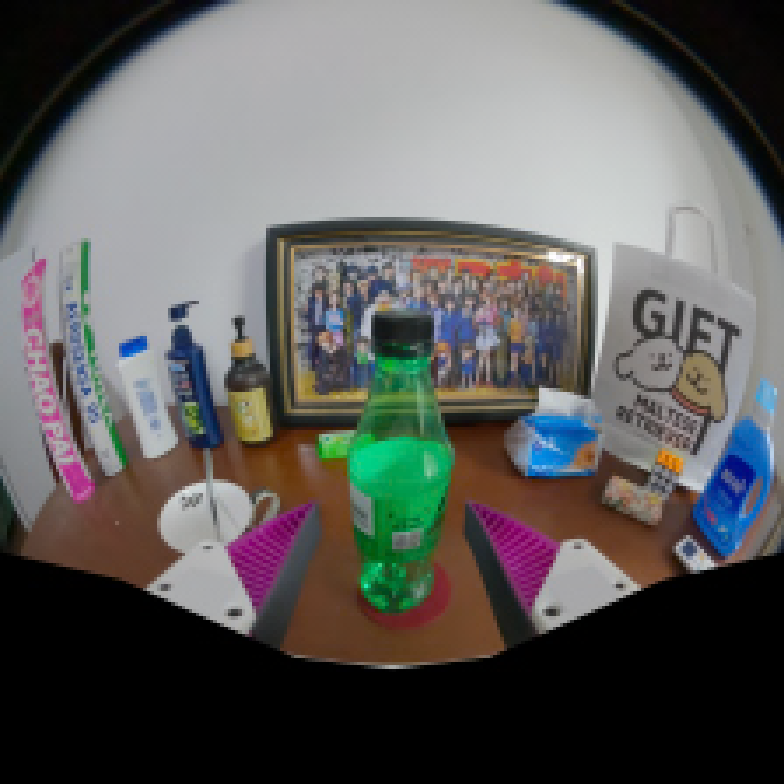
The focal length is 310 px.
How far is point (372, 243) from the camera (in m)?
0.468
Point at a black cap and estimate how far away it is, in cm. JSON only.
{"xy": [397, 334], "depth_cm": 13.6}
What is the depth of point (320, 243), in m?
0.460
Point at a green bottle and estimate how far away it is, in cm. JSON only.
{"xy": [400, 460], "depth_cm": 15.0}
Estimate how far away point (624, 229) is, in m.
0.501
